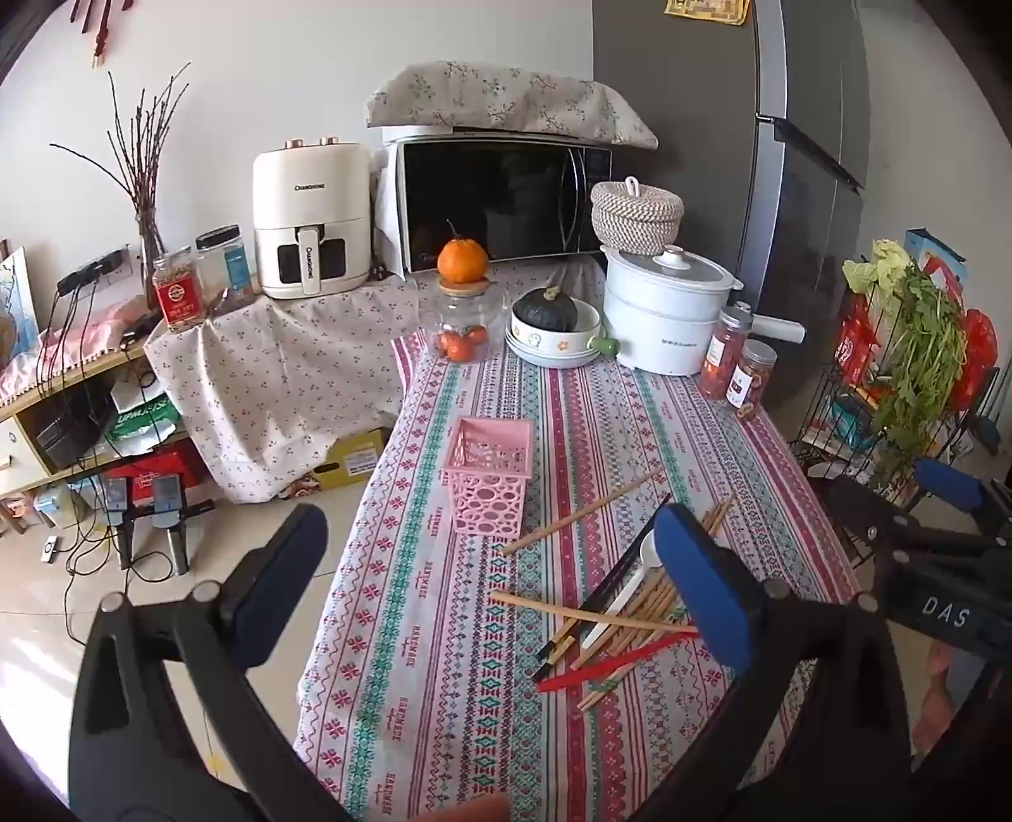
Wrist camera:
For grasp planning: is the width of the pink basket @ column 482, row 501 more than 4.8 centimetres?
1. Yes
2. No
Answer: 1
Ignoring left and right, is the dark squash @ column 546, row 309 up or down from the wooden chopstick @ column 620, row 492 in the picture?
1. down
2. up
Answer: 2
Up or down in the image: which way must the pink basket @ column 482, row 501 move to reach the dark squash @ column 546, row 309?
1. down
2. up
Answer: 2
